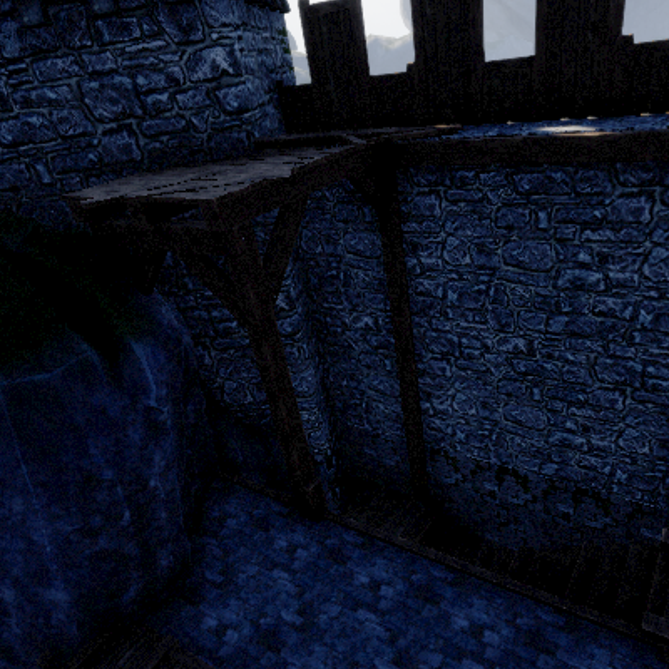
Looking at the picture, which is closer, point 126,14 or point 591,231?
point 591,231

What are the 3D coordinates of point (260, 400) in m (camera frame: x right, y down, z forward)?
(-1.44, 1.38, 10.72)

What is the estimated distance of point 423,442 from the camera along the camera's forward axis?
1108cm

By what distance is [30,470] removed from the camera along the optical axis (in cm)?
695

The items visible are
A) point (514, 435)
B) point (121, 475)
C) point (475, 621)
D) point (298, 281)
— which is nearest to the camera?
point (475, 621)

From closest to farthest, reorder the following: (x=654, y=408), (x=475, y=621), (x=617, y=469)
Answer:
1. (x=475, y=621)
2. (x=654, y=408)
3. (x=617, y=469)

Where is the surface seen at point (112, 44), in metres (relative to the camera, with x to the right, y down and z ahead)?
(-3.03, -3.96, 8.21)

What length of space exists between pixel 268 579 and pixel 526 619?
3592 millimetres

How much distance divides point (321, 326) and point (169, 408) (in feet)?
14.6

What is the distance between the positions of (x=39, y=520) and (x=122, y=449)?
1.36 meters

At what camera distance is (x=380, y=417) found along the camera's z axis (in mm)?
11538

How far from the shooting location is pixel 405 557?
291 inches

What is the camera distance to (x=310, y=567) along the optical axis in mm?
7546

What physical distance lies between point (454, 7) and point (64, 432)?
314 inches

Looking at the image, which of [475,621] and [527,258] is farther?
[527,258]

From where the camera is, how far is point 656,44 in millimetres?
6874

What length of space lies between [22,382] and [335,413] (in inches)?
269

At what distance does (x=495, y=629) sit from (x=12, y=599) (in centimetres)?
645

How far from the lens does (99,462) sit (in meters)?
7.08

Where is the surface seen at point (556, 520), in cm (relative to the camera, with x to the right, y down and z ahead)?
(440, 371, 992)

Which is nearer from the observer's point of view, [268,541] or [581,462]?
[268,541]

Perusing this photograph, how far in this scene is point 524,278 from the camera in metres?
8.21

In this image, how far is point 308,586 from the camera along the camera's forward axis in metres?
7.26
